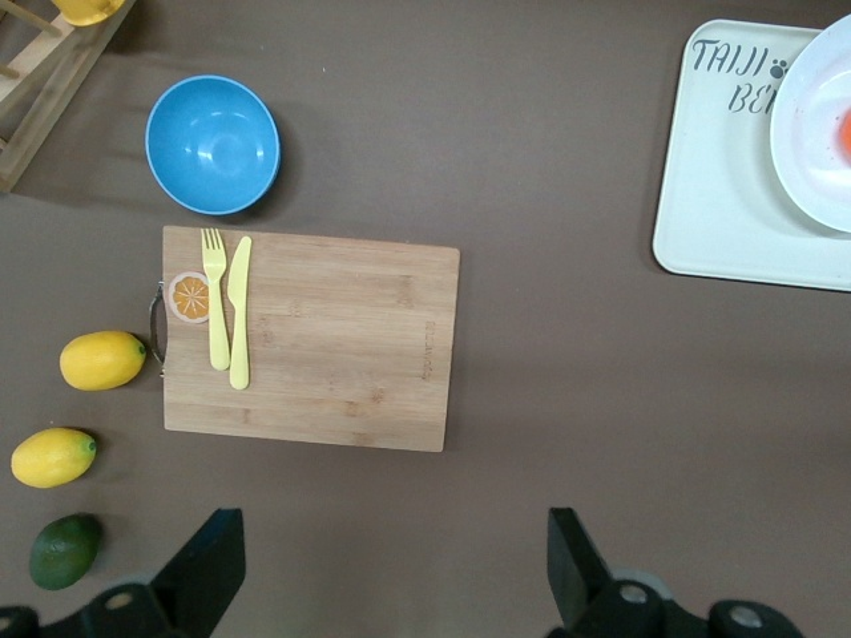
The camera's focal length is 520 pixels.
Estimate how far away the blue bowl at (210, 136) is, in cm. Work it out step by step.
True size ≈ 13.3 cm
Edges: (166, 191), (258, 99)
Size in the image = √((258 − 166)² + (191 − 99)²) = 130 px
Depth = focal length × true size ÷ size in the image = 520 × 13.3 ÷ 130 = 53.2 cm
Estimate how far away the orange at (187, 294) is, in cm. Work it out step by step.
True size ≈ 5.4 cm
Edges: (187, 273), (187, 320)
Size in the image = 320 − 273 = 47 px
Depth = focal length × true size ÷ size in the image = 520 × 5.4 ÷ 47 = 59.7 cm
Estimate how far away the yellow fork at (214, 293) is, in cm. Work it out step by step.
True size ≈ 15.6 cm
Edges: (213, 228), (217, 368)
Size in the image = √((217 − 213)² + (368 − 228)²) = 140 px
Depth = focal length × true size ÷ size in the image = 520 × 15.6 ÷ 140 = 57.9 cm
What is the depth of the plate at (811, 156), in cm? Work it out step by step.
True size ≈ 17.7 cm
Edges: (810, 44), (810, 215)
Size in the image = 215 − 44 = 171 px
Depth = focal length × true size ÷ size in the image = 520 × 17.7 ÷ 171 = 53.8 cm
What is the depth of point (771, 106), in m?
0.554
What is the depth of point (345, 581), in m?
0.640
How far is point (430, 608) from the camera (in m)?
0.644
